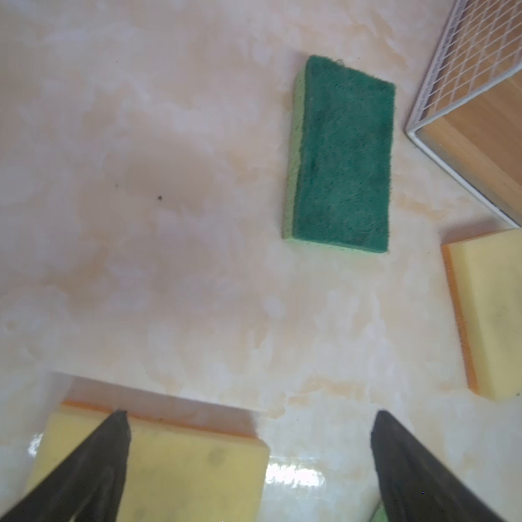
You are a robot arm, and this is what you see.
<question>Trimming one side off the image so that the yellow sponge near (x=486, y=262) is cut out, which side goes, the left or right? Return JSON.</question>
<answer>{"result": "right"}</answer>
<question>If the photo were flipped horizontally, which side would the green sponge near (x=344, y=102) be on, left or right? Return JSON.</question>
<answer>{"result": "left"}</answer>
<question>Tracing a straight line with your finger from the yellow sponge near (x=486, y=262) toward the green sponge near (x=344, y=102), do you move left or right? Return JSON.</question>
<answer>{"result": "left"}</answer>
